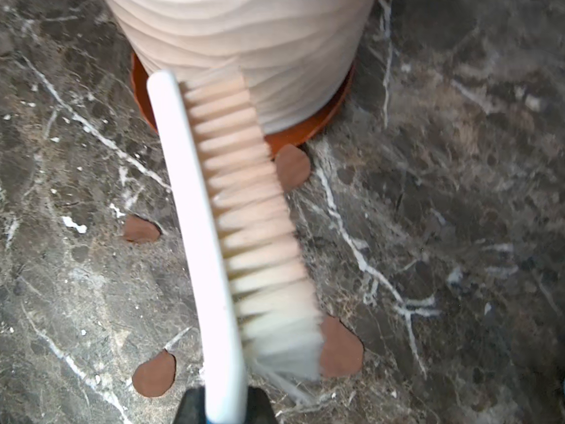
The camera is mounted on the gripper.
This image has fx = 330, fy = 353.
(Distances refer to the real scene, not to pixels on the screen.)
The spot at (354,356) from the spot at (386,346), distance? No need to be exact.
1 inch
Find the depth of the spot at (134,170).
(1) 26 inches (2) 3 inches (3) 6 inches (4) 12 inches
(4)
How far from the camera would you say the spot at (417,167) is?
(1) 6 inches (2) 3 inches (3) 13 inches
(3)
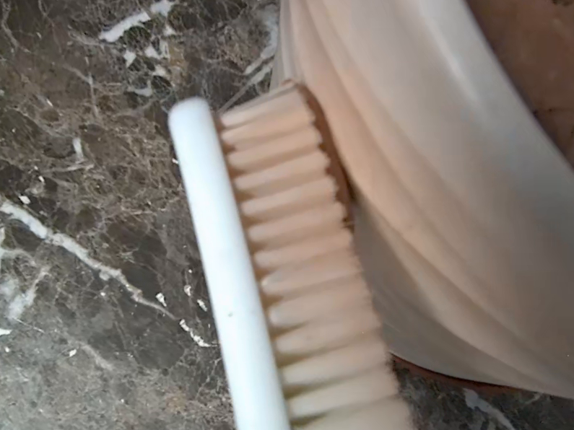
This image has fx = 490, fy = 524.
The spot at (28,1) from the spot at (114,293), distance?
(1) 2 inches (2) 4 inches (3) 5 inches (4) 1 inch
(3)
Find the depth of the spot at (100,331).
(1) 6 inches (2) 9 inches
(2)
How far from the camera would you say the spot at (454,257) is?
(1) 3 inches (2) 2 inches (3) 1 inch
(1)
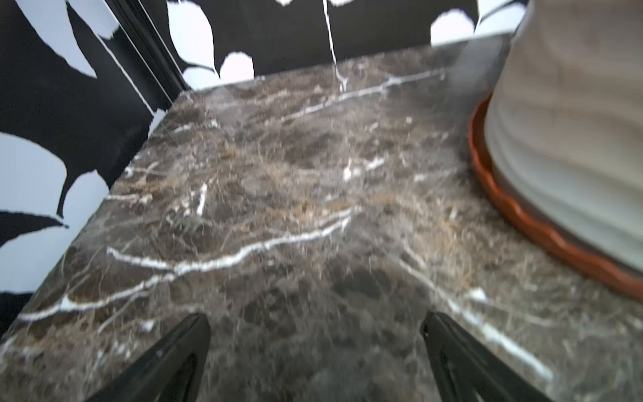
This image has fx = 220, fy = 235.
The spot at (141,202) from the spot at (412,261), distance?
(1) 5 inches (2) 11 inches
(2)
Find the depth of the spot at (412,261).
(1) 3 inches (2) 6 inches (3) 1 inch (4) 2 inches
(2)
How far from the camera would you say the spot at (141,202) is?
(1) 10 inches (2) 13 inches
(1)
